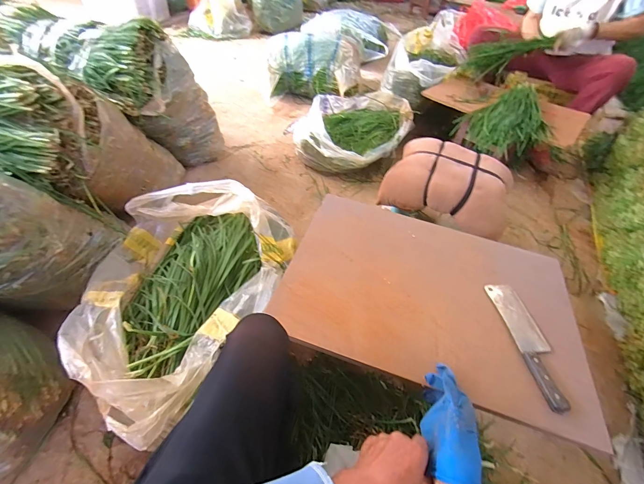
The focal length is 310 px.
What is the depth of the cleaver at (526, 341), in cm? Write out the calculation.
Endpoints: (499, 285), (568, 410)
Physical size ≈ 27.8 cm
Apparent size = √((568 - 499)² + (410 - 285)²) = 143 px
Depth = focal length × physical size / apparent size = 310 × 27.8 / 143 = 60.3 cm
